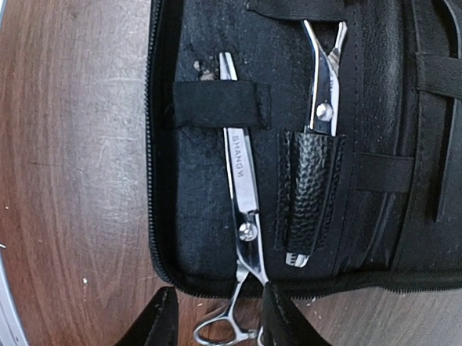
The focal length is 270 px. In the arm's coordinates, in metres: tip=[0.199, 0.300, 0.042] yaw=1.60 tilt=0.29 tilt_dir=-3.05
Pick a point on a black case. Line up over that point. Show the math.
Black case: pixel (393, 234)
Going straight down, the gripper lands at: (220, 268)
Offset right in the image ≈ 0.087 m
Offset up in the image ≈ 0.011 m
Image right, in the arm's axes = (cos(yaw), sin(yaw)) = (cos(1.60), sin(1.60)) = (-0.029, 1.000)
Image up, in the arm's axes = (-sin(yaw), cos(yaw)) = (-1.000, -0.029)
Move = offset right × image right + offset up × image up = 0.087 × (-0.029, 1.000) + 0.011 × (-1.000, -0.029) = (-0.014, 0.087) m
New position = tip + move = (0.199, 0.300) + (-0.014, 0.087) = (0.185, 0.387) m
Distance to move = √((-0.014)² + 0.087²) = 0.088 m
Lined up already (within 0.02 m)? 0.088 ≥ 0.02, so no
